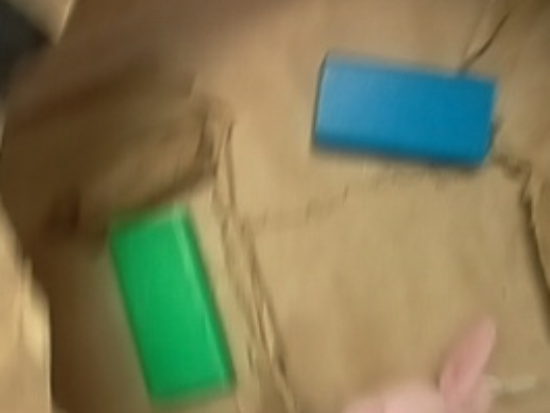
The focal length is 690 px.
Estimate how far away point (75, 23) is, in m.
0.243
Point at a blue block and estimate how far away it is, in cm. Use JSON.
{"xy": [387, 111], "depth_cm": 24.3}
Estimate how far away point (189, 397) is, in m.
0.253
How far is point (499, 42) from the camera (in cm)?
25.2
